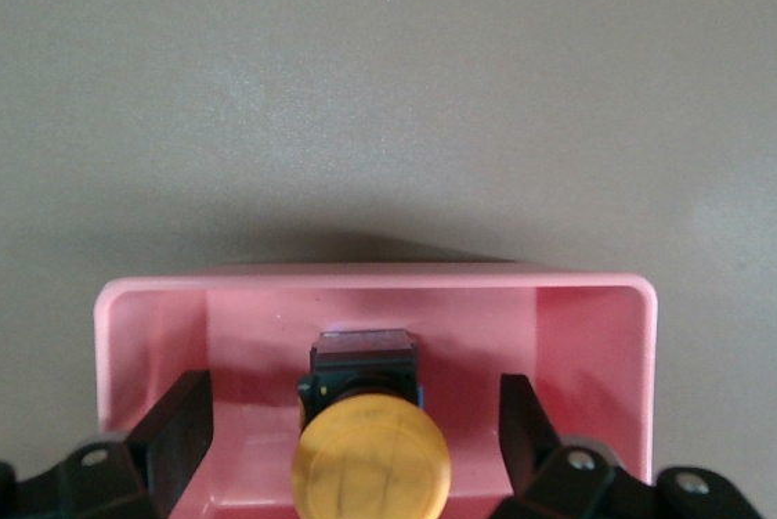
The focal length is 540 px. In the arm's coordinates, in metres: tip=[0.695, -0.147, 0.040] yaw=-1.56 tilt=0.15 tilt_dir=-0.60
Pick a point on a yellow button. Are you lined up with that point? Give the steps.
Yellow button: pixel (372, 460)
Spot straight below the gripper: (360, 390)
Offset right in the image ≈ 0.001 m
Offset up in the image ≈ -0.003 m
Image right, in the arm's axes = (cos(yaw), sin(yaw)) = (cos(-1.56), sin(-1.56)) = (0.011, -1.000)
Image up, in the arm's axes = (-sin(yaw), cos(yaw)) = (1.000, 0.011)
Move = offset right × image right + offset up × image up = 0.001 × (0.011, -1.000) + (-0.003) × (1.000, 0.011) = (-0.003, -0.001) m
Goal = tip + move = (0.695, -0.147) + (-0.003, -0.001) = (0.692, -0.148) m
Distance to move = √((-0.003)² + (-0.001)²) = 0.003 m
Lined up (within 0.02 m)? 0.003 < 0.02, so yes
